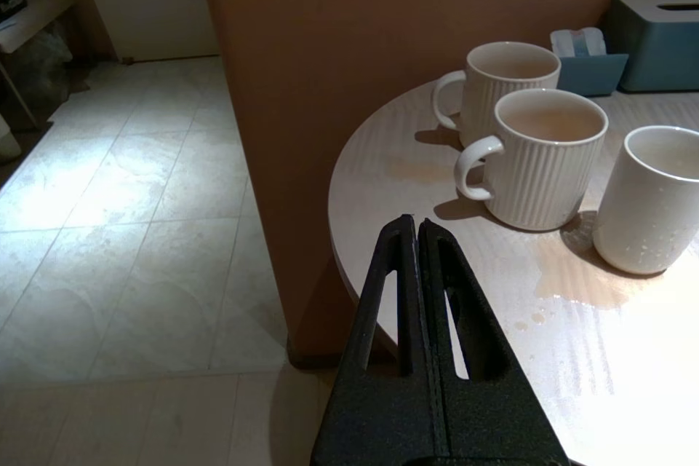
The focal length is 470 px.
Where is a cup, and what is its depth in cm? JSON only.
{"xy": [542, 145], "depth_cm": 37.4}
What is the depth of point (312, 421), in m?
1.135
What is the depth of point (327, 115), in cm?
74.5
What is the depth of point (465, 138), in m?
0.521
